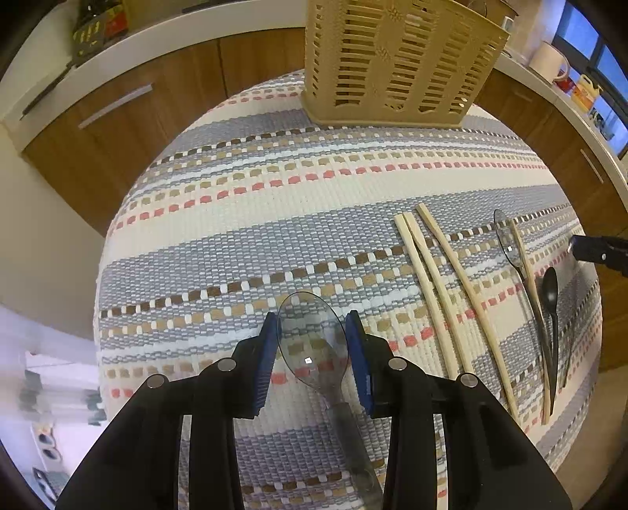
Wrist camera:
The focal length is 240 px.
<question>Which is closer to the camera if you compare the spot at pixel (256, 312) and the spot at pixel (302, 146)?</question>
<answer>In the depth comparison of the spot at pixel (256, 312) and the spot at pixel (302, 146), the closer one is the spot at pixel (256, 312).</answer>
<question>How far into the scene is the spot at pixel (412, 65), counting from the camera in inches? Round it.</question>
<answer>Measured from the camera, the spot at pixel (412, 65) is 5 inches away.</answer>
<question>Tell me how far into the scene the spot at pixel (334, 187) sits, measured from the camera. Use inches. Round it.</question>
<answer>The z-distance from the camera to the spot at pixel (334, 187) is 7 inches.</answer>
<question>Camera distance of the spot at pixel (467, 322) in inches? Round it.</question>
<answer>The photo places the spot at pixel (467, 322) at a depth of 5 inches.</answer>
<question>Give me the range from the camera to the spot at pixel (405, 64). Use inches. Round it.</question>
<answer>The distance from the camera to the spot at pixel (405, 64) is 5 inches.</answer>
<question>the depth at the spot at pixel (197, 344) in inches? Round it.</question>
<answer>From where the picture was taken, the spot at pixel (197, 344) is about 5 inches away.</answer>
